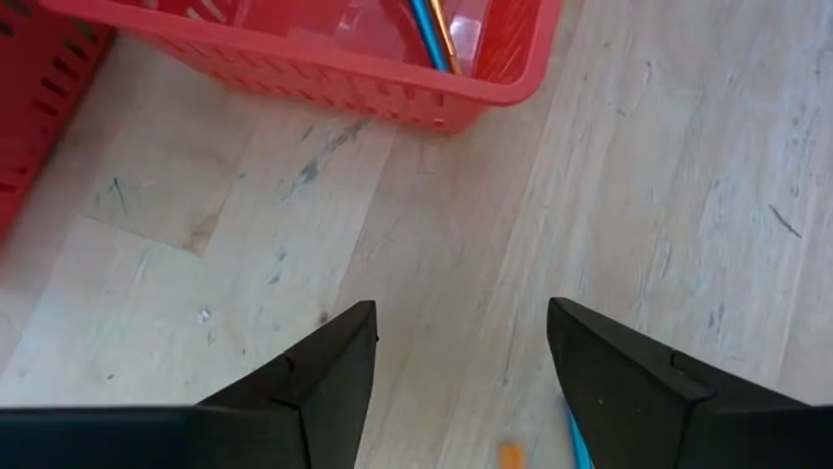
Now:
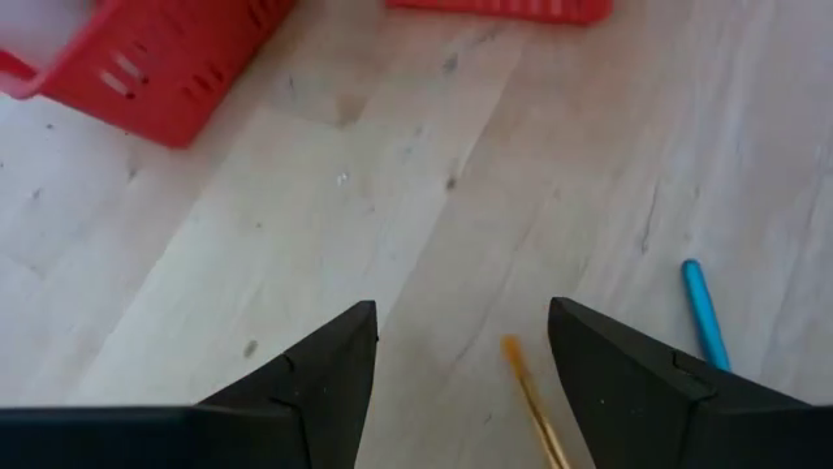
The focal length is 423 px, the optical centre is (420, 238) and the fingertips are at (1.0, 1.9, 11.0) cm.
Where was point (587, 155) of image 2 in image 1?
[455, 282]
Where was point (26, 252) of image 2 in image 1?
out of view
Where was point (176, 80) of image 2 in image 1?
out of view
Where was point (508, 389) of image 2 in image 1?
out of view
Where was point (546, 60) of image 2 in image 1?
[412, 166]
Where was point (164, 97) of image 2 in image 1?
out of view
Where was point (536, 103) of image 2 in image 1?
[404, 220]
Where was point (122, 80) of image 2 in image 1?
out of view
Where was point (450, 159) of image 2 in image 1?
[321, 290]
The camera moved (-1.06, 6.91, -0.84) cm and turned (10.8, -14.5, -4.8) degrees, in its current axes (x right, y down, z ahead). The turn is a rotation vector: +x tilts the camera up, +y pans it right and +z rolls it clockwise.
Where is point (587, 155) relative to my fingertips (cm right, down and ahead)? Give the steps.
In image 1: (455, 282)
Lens distortion: small
Corrected for the turn = (455, 282) rotated by (-10.8, 14.5, 4.8) degrees = (564, 378)
Shift in y = 378 − 155 = 223 px
Pixels from centre = 378 − 238 = 140 px
Depth = (focal length × move down − pixels from centre × move ahead) / shift = (423 × 6.91 − 140 × (-0.84)) / 223 = (2922.93 − (-117.6)) / 223 = 3040.53 / 223 = 13.6 cm
Right of the camera = (x − centre x) × depth / focal length = (587 − 420) × 13.6 / 423 = 5.4 cm
Down from the camera = (y − centre y) × depth / focal length = (155 − 238) × 13.6 / 423 = -2.7 cm
From the fingertips = (right, down, depth) − fingertips = (5.4, -2.7, 13.6) − (1.0, 1.9, 11.0) = (4.4, -4.6, 2.6) cm
Between the fingers? no
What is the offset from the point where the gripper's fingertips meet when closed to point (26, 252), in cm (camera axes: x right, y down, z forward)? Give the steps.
In image 1: out of view, so can't triangulate
Depth by eye ≈ 18.0 cm
Right of the camera ≈ -17.0 cm
Down from the camera ≈ 0.6 cm
From the fingertips = (right, down, depth) − fingertips = (-17.0, 0.6, 18.0) − (1.0, 1.9, 11.0) = (-18.0, -1.3, 7.0) cm
Between the fingers? no
